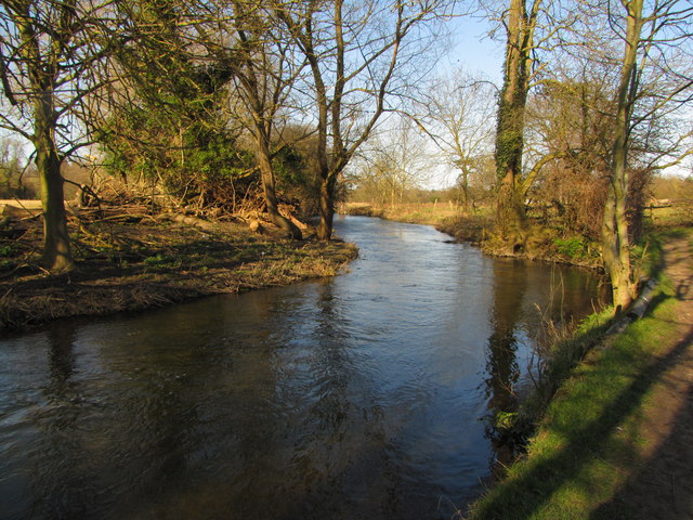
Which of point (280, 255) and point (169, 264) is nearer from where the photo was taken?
point (169, 264)

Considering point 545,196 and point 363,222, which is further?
point 363,222

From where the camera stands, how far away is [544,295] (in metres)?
11.7

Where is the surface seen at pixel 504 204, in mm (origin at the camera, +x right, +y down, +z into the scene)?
(7232, -2560, 19578)

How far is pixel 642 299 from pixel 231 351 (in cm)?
776

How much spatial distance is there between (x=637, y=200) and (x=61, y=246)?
60.8 feet

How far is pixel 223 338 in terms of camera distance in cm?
780

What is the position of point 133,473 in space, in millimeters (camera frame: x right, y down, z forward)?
(-2027, 2037, 4062)

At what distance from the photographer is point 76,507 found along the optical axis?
12.0 feet

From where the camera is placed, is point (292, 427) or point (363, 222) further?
point (363, 222)

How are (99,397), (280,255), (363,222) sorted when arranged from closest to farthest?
(99,397) → (280,255) → (363,222)

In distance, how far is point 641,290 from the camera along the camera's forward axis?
9414mm

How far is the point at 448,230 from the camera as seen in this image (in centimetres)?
3234

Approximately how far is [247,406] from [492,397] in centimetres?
324

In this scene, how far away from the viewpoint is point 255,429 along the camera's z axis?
4844 mm

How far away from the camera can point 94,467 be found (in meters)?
4.16

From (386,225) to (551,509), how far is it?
35842mm

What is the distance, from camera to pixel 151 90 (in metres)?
4.46

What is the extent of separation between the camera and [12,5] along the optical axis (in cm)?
368

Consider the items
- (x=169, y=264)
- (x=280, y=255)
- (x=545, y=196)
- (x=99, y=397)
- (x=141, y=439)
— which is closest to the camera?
(x=141, y=439)

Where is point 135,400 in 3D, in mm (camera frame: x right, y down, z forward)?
(-2698, 1797, 5465)

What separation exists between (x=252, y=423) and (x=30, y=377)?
3.53 metres

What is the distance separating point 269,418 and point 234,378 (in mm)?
1270
